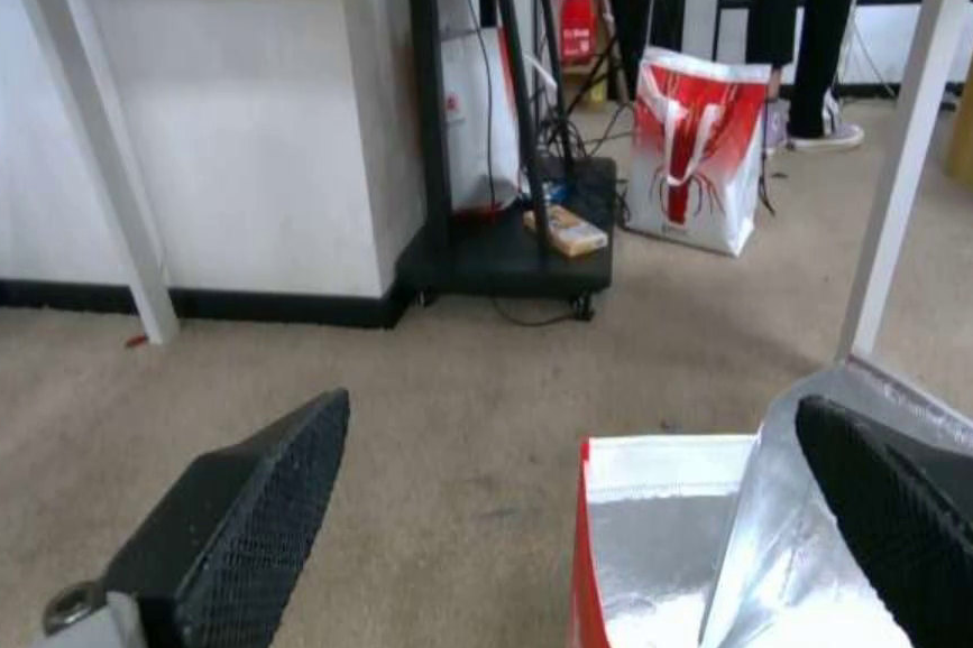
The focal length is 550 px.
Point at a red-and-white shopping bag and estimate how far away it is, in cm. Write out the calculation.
Pixel: (699, 121)
Edge pixels: (632, 144), (761, 158)
Size in the image = √((761 − 632)² + (158 − 144)²) = 130 px
Physical size ≈ 28.6 cm
Distance = focal length × physical size ÷ size in the image = 550 × 28.6 ÷ 130 = 121.0 cm
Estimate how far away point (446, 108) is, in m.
1.021
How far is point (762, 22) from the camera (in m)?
1.684
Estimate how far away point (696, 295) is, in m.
1.083
